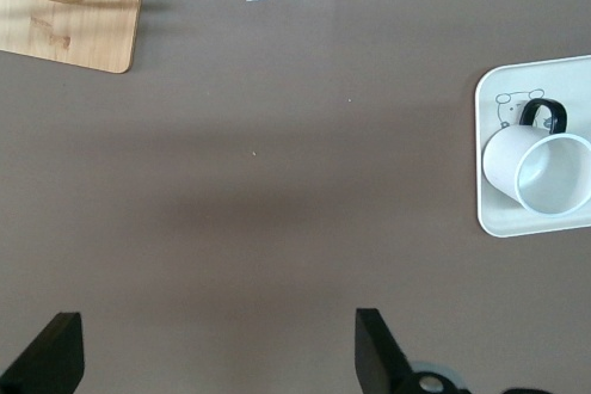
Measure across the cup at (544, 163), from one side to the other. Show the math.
Physical span ≈ 9.2 cm
Opposite edges: (511, 197), (574, 135)
Span in pixels = √((574 - 511)² + (197 - 135)²) = 88 px
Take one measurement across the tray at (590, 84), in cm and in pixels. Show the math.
Physical span ≈ 21.7 cm
Opposite edges: (551, 61), (555, 230)
Span in pixels = √((555 - 551)² + (230 - 61)²) = 169 px
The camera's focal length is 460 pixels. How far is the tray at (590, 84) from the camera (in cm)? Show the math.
Depth = focal length · physical span / span in pixels = 460 · 21.7 / 169 = 59.1 cm
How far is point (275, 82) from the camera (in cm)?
54.9
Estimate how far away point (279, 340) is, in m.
0.622
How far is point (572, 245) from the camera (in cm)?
60.5
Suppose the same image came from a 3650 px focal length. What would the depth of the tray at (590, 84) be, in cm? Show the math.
Depth = focal length · physical span / span in pixels = 3650 · 21.7 / 169 = 468.7 cm
